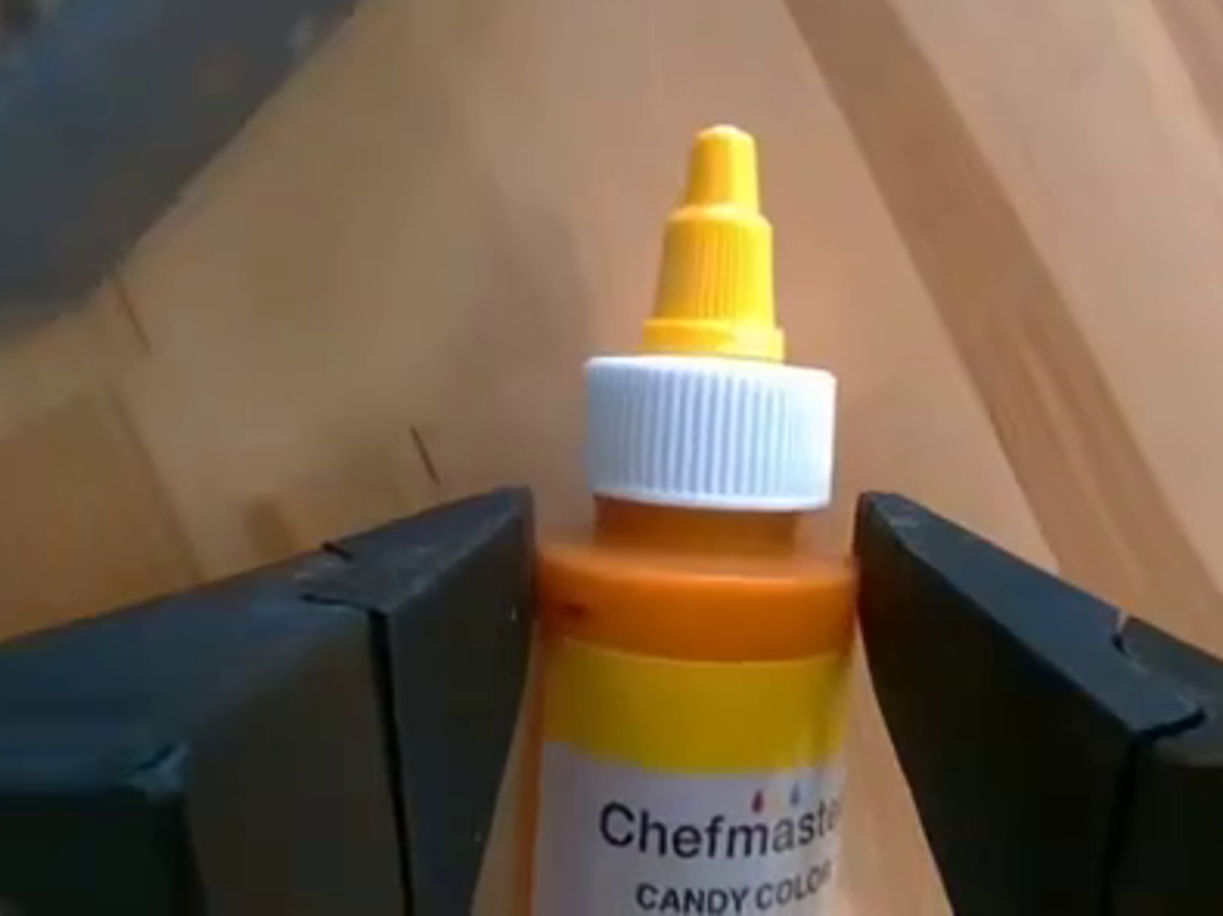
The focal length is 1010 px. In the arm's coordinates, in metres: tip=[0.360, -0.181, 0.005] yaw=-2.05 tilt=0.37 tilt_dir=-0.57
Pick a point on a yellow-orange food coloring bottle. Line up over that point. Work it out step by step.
Yellow-orange food coloring bottle: at (693, 572)
Going straight down, the gripper lands at: (707, 526)
Offset right in the image ≈ -0.004 m
Offset up in the image ≈ -0.002 m
Image right, in the arm's axes = (cos(yaw), sin(yaw)) = (cos(-2.05), sin(-2.05)) = (-0.461, -0.887)
Image up, in the arm's axes = (-sin(yaw), cos(yaw)) = (0.887, -0.461)
Move = offset right × image right + offset up × image up = -0.004 × (-0.461, -0.887) + (-0.002) × (0.887, -0.461) = (0.000, 0.004) m
New position = tip + move = (0.360, -0.181) + (0.000, 0.004) = (0.360, -0.177) m
Distance to move = √(0.000² + 0.004²) = 0.004 m
Lined up before the move (within 0.02 m)? 0.004 < 0.02, so yes
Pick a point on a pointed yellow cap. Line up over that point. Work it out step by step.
Pointed yellow cap: at (715, 234)
Going straight down, the gripper lands at: (707, 526)
Offset right in the image ≈ 0.000 m
Offset up in the image ≈ 0.030 m
Image right, in the arm's axes = (cos(yaw), sin(yaw)) = (cos(-2.05), sin(-2.05)) = (-0.461, -0.887)
Image up, in the arm's axes = (-sin(yaw), cos(yaw)) = (0.887, -0.461)
Move = offset right × image right + offset up × image up = 0.000 × (-0.461, -0.887) + 0.030 × (0.887, -0.461) = (0.027, -0.014) m
New position = tip + move = (0.360, -0.181) + (0.027, -0.014) = (0.387, -0.195) m
Distance to move = √(0.027² + (-0.014)²) = 0.030 m
Lined up before the move (within 0.02 m)? 0.030 ≥ 0.02, so no
